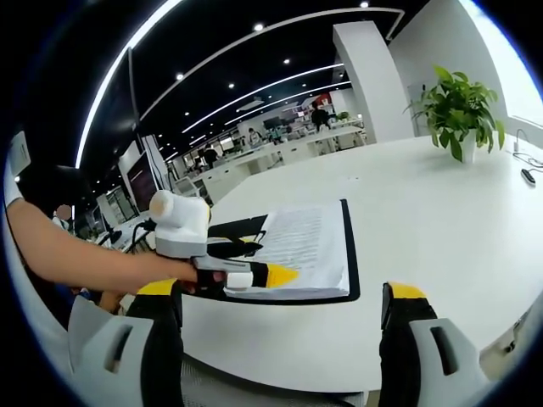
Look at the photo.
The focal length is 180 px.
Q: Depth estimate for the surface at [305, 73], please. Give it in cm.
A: 411 centimetres
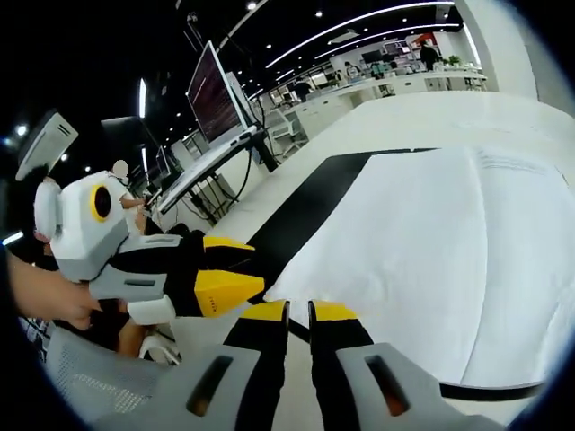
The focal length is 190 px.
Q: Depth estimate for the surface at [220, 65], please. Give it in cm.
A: 28 centimetres
